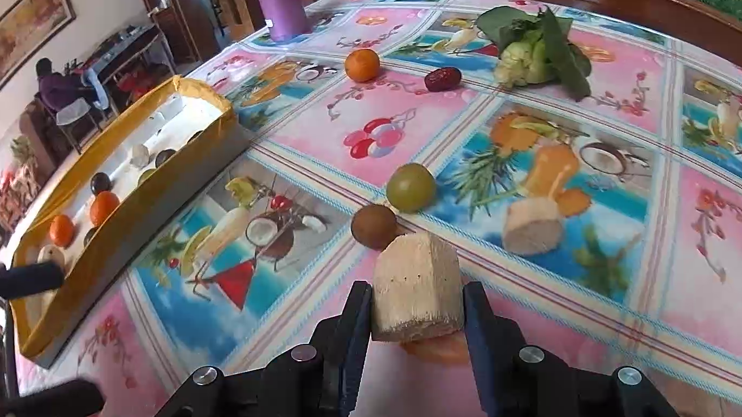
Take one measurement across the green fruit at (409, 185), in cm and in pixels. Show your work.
Physical size ≈ 2.6 cm
Endpoints: (398, 167), (424, 210)
Size in pixels = √((424 − 398)² + (210 − 167)²) = 50 px
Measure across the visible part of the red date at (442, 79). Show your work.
Physical size ≈ 3.0 cm
Endpoints: (424, 81), (462, 77)
Size in pixels = √((462 − 424)² + (81 − 77)²) = 38 px
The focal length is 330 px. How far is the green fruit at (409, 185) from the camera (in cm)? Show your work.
Distance from the camera = focal length × physical size ÷ size in pixels = 330 × 2.6 ÷ 50 = 17.2 cm
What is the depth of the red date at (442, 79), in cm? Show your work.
Distance from the camera = focal length × physical size ÷ size in pixels = 330 × 3.0 ÷ 38 = 26.1 cm
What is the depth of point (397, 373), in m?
0.125
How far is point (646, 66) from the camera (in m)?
0.242
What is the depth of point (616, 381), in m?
0.062
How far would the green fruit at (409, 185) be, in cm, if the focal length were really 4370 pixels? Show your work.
Distance from the camera = focal length × physical size ÷ size in pixels = 4370 × 2.6 ÷ 50 = 227.2 cm
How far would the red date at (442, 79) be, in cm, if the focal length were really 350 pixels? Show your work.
Distance from the camera = focal length × physical size ÷ size in pixels = 350 × 3.0 ÷ 38 = 27.6 cm
